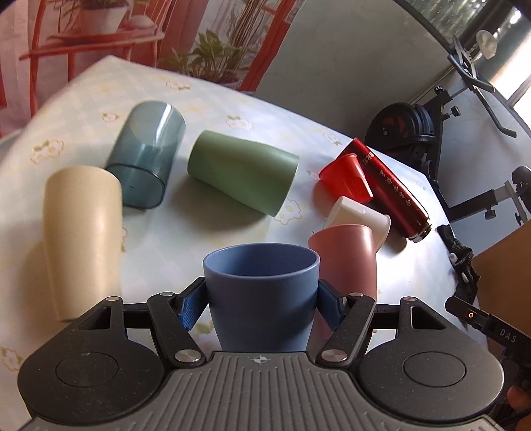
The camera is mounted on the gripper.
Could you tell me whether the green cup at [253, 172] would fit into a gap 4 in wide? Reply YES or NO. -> YES.
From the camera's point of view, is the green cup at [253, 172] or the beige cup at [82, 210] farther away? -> The green cup.
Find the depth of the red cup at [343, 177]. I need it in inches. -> About 12.5 in.
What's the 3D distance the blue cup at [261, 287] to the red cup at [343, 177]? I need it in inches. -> About 10.2 in.
